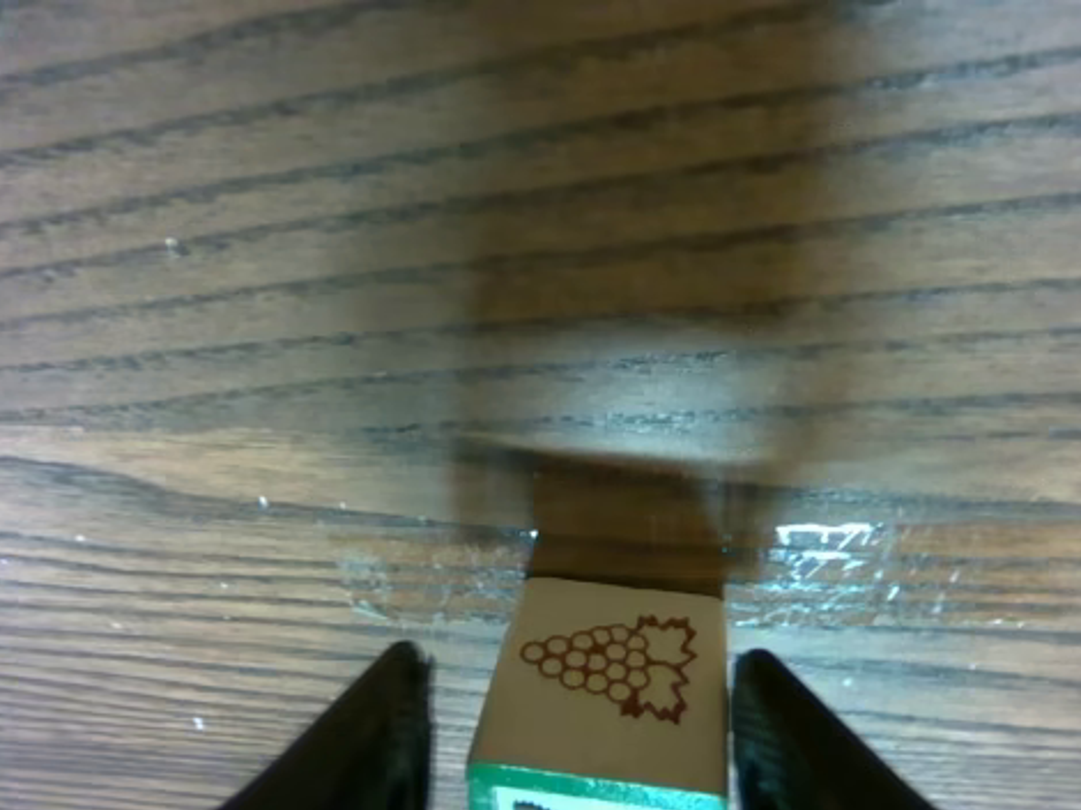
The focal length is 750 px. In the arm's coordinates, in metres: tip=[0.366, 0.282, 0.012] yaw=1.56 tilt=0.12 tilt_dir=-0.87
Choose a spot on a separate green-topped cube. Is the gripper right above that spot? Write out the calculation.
Separate green-topped cube: pixel (599, 737)
Where the gripper would land: (598, 685)
Error right in the picture ≈ 0.001 m
Error up in the picture ≈ 0.003 m
Picture right, in the arm's axes = (cos(yaw), sin(yaw)) = (cos(1.56), sin(1.56)) = (0.011, 1.000)
Picture up, in the arm's axes = (-sin(yaw), cos(yaw)) = (-1.000, 0.011)
Move = error right × picture right + error up × picture up = 0.001 × (0.011, 1.000) + 0.003 × (-1.000, 0.011) = (-0.003, 0.001) m
Target = tip + move = (0.366, 0.282) + (-0.003, 0.001) = (0.363, 0.283) m
Distance to move = √((-0.003)² + 0.001²) = 0.003 m
Lined up (within 0.02 m)? 0.003 < 0.02, so yes
